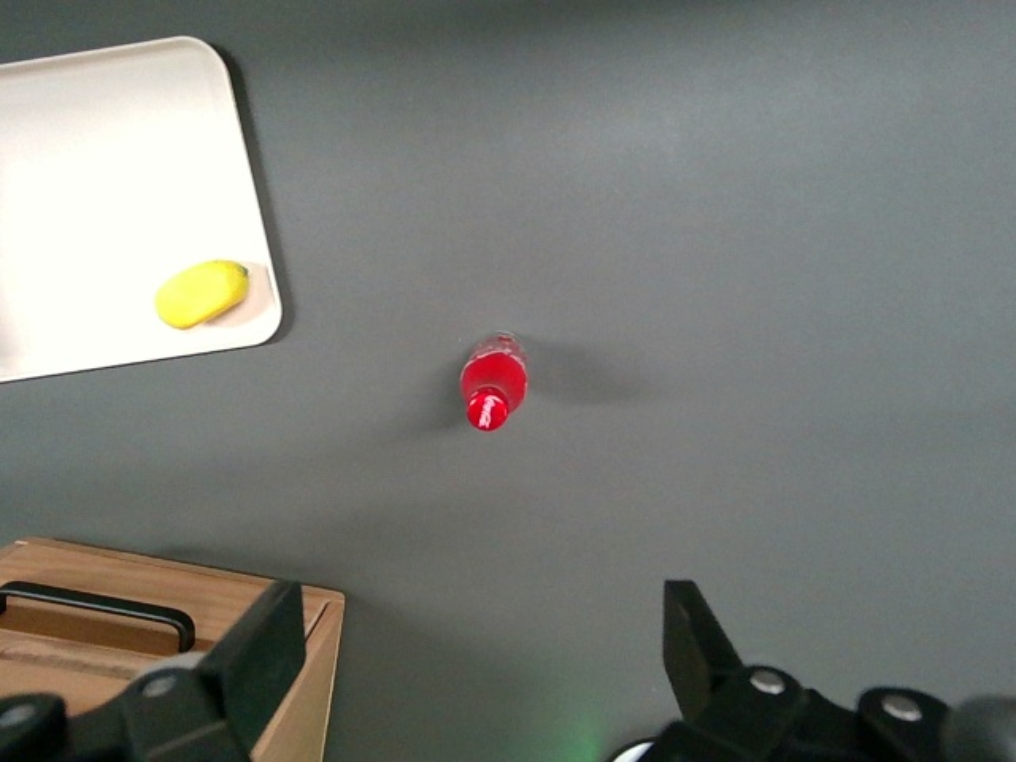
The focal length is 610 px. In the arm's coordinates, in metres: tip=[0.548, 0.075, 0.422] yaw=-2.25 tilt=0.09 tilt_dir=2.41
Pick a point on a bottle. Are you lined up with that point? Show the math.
Bottle: at (496, 380)
Spot straight below the gripper: (505, 365)
Error right in the image ~ -0.006 m
Error up in the image ~ -0.005 m
Image right, in the arm's axes = (cos(yaw), sin(yaw)) = (cos(-2.25), sin(-2.25)) = (-0.628, -0.778)
Image up, in the arm's axes = (-sin(yaw), cos(yaw)) = (0.778, -0.628)
Move = error right * image right + error up * image up = -0.006 * (-0.628, -0.778) + (-0.005) * (0.778, -0.628) = (0.000, 0.008) m
Goal = tip + move = (0.548, 0.075) + (0.000, 0.008) = (0.548, 0.083) m
Length of the move = sqrt(0.000**2 + 0.008**2) = 0.008 m
Lined up (within 0.02 m)? 0.008 < 0.02, so yes
